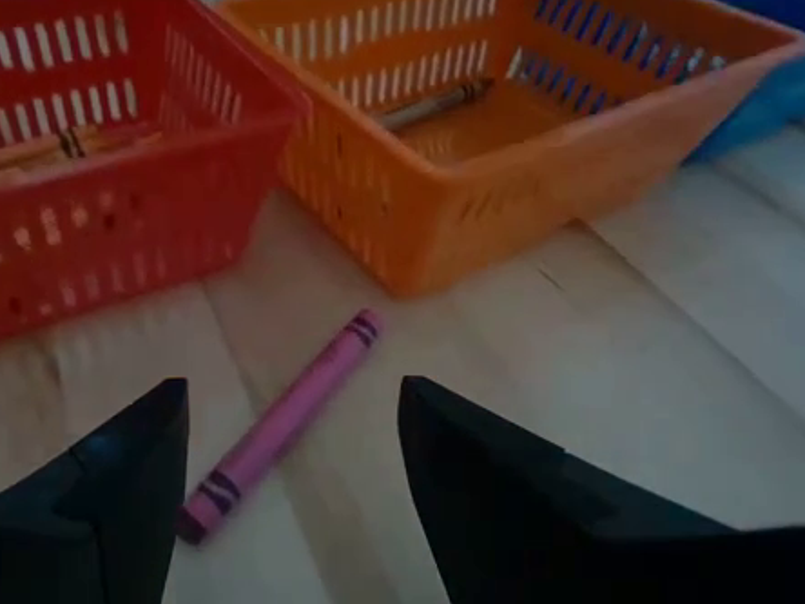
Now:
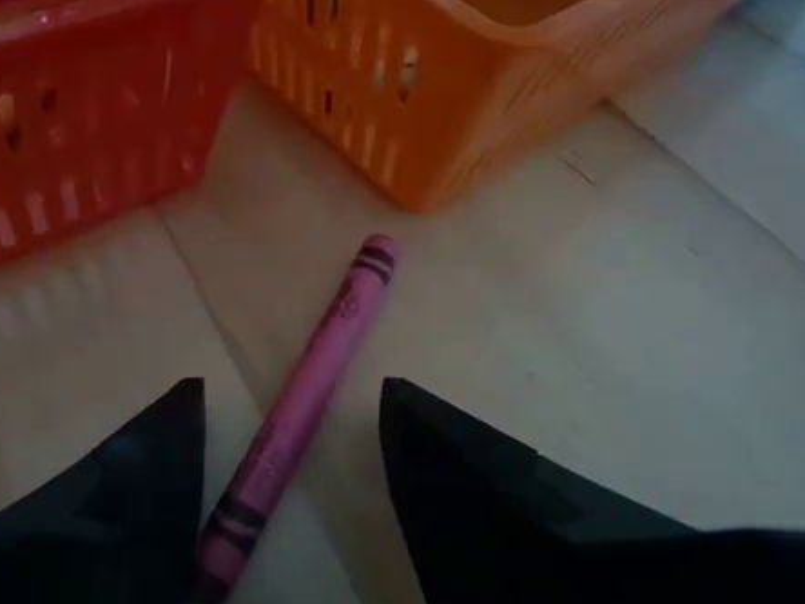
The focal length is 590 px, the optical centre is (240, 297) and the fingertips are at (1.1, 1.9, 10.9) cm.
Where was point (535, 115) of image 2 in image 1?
[493, 230]
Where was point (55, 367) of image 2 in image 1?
[116, 384]
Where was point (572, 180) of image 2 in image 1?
[541, 283]
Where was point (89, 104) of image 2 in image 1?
[161, 206]
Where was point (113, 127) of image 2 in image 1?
[176, 221]
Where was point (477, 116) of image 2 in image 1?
[440, 229]
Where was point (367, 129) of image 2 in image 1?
[364, 234]
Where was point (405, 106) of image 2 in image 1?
[385, 218]
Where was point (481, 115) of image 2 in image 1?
[442, 227]
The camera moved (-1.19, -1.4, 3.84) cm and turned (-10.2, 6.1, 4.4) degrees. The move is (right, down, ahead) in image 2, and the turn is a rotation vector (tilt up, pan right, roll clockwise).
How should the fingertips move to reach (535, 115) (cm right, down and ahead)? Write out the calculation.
Same point in image 1: (493, 230)
Lens distortion: small
Corrected for the turn = (493, 230) rotated by (10.2, -6.1, -4.4) degrees = (420, 108)
Parallax in x = 420 − 535 = -115 px
Pixels from centre = 420 − 240 = 180 px
Depth = (focal length × move right − pixels from centre × move ahead) / parallax = (590 × (-1.19) − 180 × 3.84) / (-115) = (-702.1 − 691.2) / (-115) = -1393.3 / (-115) = 12.1 cm
Right of the camera = (x − centre x) × depth / focal length = (535 − 240) × 12.1 / 590 = 6.0 cm
Down from the camera = (y − centre y) × depth / focal length = (115 − 297) × 12.1 / 590 = -3.7 cm
From the fingertips = (right, down, depth) − fingertips = (6.0, -3.7, 12.1) − (1.1, 1.9, 10.9) = (4.9, -5.6, 1.2) cm
Between the fingers? no
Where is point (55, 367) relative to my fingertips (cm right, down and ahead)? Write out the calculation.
Same point in image 1: (116, 384)
Lens distortion: small
Corrected for the turn = (116, 384) rotated by (10.2, -6.1, -4.4) degrees = (54, 291)
Parallax in y = 291 − 367 = -76 px
Pixels from centre = 291 − 297 = -6 px
Depth = (focal length × move down − pixels from centre × move ahead) / parallax = (590 × (-1.4) − (-6) × 3.84) / (-76) = (-826 − (-23.04)) / (-76) = -802.96 / (-76) = 10.6 cm
Right of the camera = (x − centre x) × depth / focal length = (55 − 240) × 10.6 / 590 = -3.3 cm
Down from the camera = (y − centre y) × depth / focal length = (367 − 297) × 10.6 / 590 = 1.3 cm
From the fingertips = (right, down, depth) − fingertips = (-3.3, 1.3, 10.6) − (1.1, 1.9, 10.9) = (-4.4, -0.6, -0.3) cm
Between the fingers? maybe
